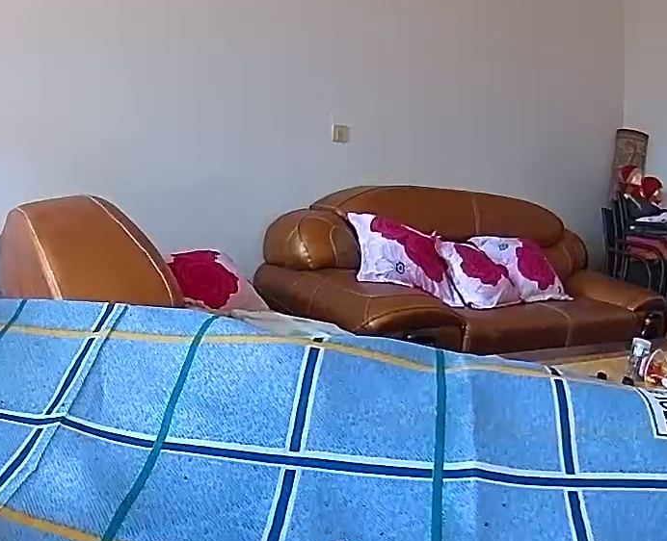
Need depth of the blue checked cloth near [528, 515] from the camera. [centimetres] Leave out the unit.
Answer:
27
